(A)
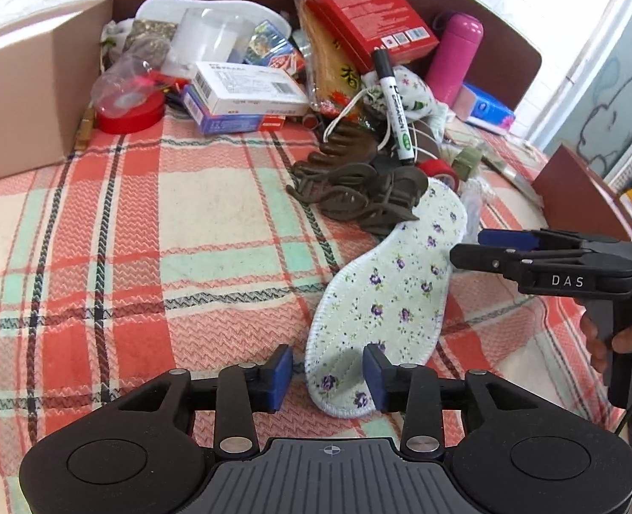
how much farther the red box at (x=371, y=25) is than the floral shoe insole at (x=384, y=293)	99 millimetres.
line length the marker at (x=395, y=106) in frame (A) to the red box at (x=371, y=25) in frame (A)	111 millimetres.
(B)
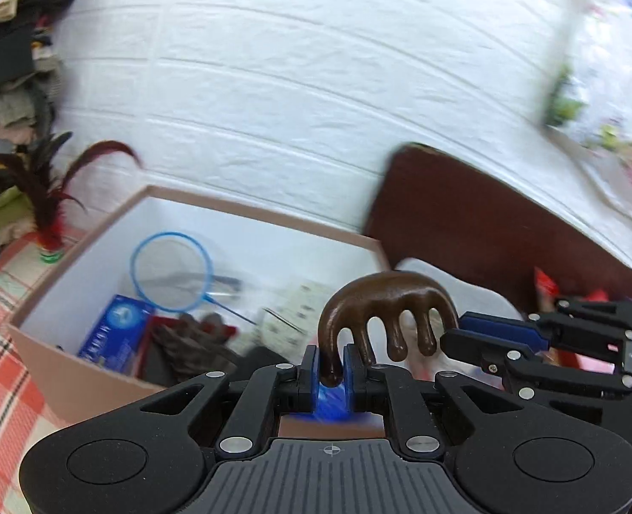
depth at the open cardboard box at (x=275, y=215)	380 millimetres.
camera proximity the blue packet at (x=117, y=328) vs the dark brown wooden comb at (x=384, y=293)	The dark brown wooden comb.
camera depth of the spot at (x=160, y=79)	318 millimetres.
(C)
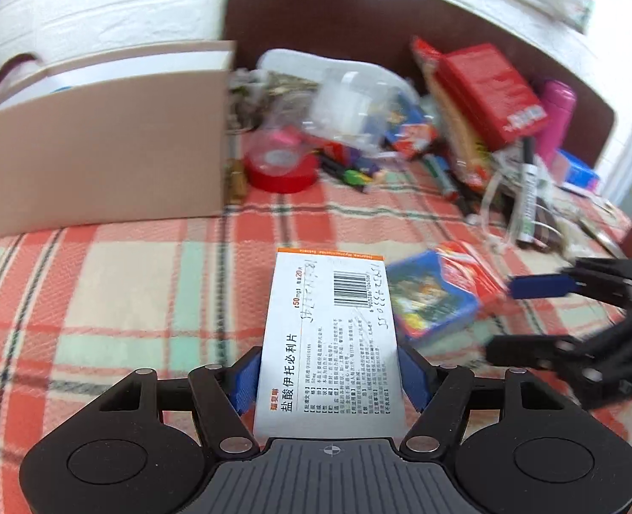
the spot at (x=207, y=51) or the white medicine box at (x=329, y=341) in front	The white medicine box at (x=329, y=341).
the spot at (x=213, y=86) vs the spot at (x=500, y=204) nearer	The spot at (x=213, y=86).
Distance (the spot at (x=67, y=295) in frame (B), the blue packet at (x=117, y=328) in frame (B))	79 millimetres.
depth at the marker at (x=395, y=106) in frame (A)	286 millimetres.
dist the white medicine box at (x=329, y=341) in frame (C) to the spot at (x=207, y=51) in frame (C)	413 millimetres.
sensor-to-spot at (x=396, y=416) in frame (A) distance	154 millimetres.
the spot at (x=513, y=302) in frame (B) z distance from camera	414 millimetres.
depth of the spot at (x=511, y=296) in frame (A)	254 millimetres.
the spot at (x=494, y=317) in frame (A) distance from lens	229 millimetres.
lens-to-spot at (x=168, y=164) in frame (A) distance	232 millimetres.
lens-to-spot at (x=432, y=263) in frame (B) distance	405 millimetres.
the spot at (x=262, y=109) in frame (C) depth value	346 millimetres.
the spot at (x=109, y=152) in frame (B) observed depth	348 millimetres.
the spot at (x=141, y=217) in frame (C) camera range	231 millimetres.
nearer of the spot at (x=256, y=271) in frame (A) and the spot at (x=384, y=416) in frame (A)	The spot at (x=384, y=416) in frame (A).
